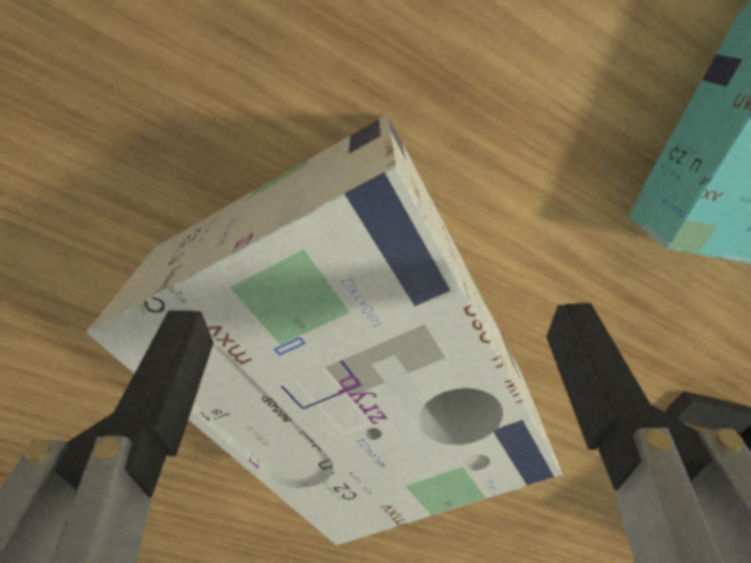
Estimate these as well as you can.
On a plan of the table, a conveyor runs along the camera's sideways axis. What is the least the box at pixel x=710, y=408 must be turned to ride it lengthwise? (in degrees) 17 degrees
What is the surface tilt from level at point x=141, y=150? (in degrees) 0 degrees
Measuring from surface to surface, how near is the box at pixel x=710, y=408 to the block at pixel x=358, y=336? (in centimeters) 10 centimetres
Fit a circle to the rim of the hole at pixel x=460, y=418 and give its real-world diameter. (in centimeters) 4 centimetres
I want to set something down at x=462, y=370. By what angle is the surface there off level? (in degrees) 0 degrees
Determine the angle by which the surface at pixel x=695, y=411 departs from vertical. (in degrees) 89 degrees
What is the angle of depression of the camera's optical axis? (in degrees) 57 degrees
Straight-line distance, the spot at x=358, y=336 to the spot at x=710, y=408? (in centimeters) 25 centimetres
